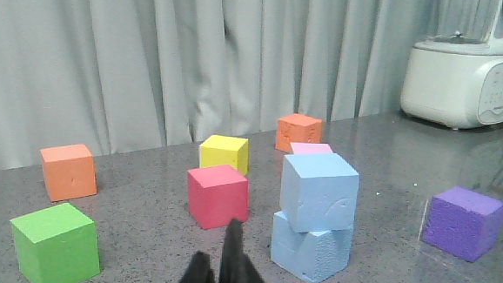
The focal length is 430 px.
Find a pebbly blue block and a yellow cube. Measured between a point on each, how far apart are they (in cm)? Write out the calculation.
Pebbly blue block: pixel (311, 248), depth ≈ 42.6 cm
Yellow cube: pixel (224, 154), depth ≈ 64.4 cm
Offset across the image ≈ 14.1 cm
Depth offset = 64.4 - 42.6 = 21.8 cm
Total distance = √(offset across the image² + depth offset²) = √(14.1² + 21.8²) = 26.0 cm
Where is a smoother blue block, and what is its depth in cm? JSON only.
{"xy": [318, 192], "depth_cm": 40.4}
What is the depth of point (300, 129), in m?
0.772
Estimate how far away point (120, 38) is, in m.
0.707
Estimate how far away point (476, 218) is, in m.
0.468
